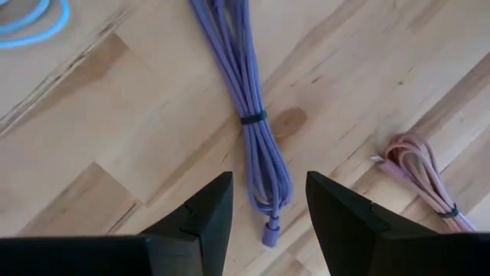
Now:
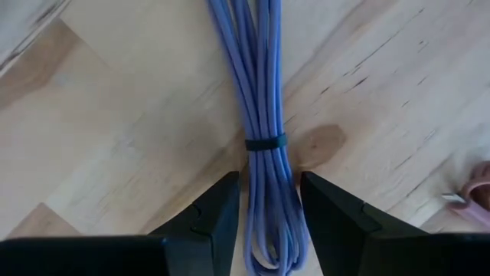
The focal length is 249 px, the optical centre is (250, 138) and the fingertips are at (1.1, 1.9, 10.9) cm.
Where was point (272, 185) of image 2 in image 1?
[262, 148]
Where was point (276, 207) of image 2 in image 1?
[267, 163]
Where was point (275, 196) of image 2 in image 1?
[265, 156]
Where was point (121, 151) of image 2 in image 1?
[152, 124]
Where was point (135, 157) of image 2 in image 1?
[161, 130]
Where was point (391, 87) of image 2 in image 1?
[336, 83]
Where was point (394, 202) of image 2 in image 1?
[339, 162]
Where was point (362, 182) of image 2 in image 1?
[318, 148]
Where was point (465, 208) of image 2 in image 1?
[385, 165]
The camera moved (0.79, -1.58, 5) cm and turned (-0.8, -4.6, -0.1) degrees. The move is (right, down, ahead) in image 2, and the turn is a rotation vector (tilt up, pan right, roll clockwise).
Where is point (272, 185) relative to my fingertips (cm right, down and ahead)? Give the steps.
Match in image 1: (262, 148)
Lens distortion: small
With the camera's turn undone = (262, 148) rotated by (0.8, 4.6, 0.1) degrees = (282, 145)
Parallax in y = 145 - 185 = -40 px
Pixels from centre = 145 - 138 = 7 px
Depth = (focal length · move down - pixels from centre · move ahead) / parallax = (249 · (-1.58) - 7 · 5) / (-40) = (-393.42 - 35) / (-40) = -428.42 / (-40) = 10.7 cm
Right of the camera = (x - centre x) · depth / focal length = (272 - 250) · 10.7 / 249 = 0.9 cm
Down from the camera = (y - centre y) · depth / focal length = (185 - 138) · 10.7 / 249 = 2.0 cm
Offset = (right, down, depth) - fingertips = (0.9, 2.0, 10.7) - (1.1, 1.9, 10.9) = (-0.2, 0.1, -0.2) cm
Between the fingers? yes
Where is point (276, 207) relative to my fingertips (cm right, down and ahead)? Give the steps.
Match in image 1: (267, 163)
Lens distortion: small
With the camera's turn undone = (267, 163) rotated by (0.8, 4.6, 0.1) degrees = (287, 160)
Parallax in y = 160 - 207 = -47 px
Pixels from centre = 160 - 138 = 22 px
Depth = (focal length · move down - pixels from centre · move ahead) / parallax = (249 · (-1.58) - 22 · 5) / (-47) = (-393.42 - 110) / (-47) = -503.42 / (-47) = 10.7 cm
Right of the camera = (x - centre x) · depth / focal length = (276 - 250) · 10.7 / 249 = 1.1 cm
Down from the camera = (y - centre y) · depth / focal length = (207 - 138) · 10.7 / 249 = 3.0 cm
Offset = (right, down, depth) - fingertips = (1.1, 3.0, 10.7) - (1.1, 1.9, 10.9) = (0.0, 1.1, -0.2) cm
Between the fingers? yes
